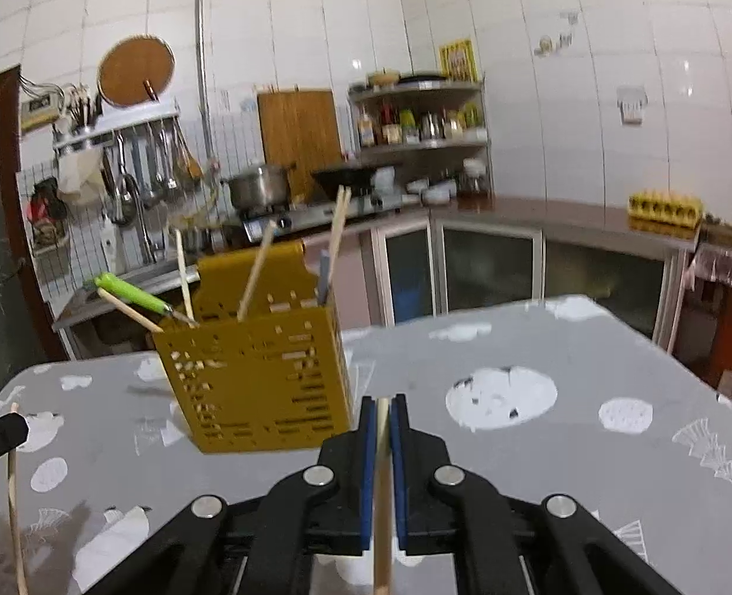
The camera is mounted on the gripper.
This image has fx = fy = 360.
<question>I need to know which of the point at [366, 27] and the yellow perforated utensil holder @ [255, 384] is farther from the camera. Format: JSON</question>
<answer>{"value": "point at [366, 27]"}</answer>
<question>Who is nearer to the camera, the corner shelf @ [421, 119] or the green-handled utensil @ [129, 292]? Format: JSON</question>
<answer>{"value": "green-handled utensil"}</answer>
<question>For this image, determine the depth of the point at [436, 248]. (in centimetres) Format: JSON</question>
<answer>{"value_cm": 160.0}</answer>
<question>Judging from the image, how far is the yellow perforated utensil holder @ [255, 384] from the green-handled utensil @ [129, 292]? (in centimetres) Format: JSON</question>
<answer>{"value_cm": 15.3}</answer>
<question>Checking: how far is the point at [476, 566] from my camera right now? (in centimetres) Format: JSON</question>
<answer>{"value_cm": 4.4}</answer>
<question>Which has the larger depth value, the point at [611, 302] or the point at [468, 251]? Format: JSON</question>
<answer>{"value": "point at [468, 251]"}</answer>
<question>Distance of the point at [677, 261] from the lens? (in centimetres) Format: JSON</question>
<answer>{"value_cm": 76.2}</answer>
